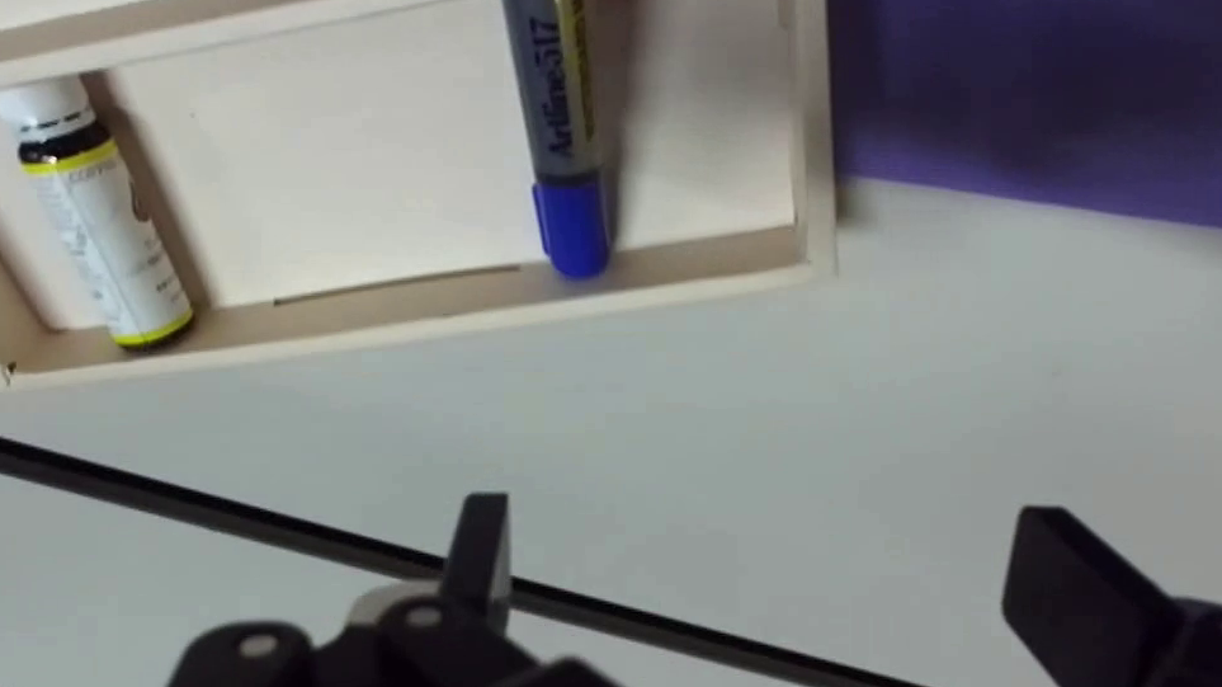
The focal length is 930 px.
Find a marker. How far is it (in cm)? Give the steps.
Location: (557, 106)
Opposite edges: (524, 126), (595, 115)
Size in the image = √((595 - 524)² + (126 - 115)²) = 72 px
Real size ≈ 1.8 cm
Distance from the camera = focal length · real size / size in the image = 930 · 1.8 / 72 = 23.2 cm
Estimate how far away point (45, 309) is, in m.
0.299
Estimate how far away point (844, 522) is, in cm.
33.9
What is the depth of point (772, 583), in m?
0.362
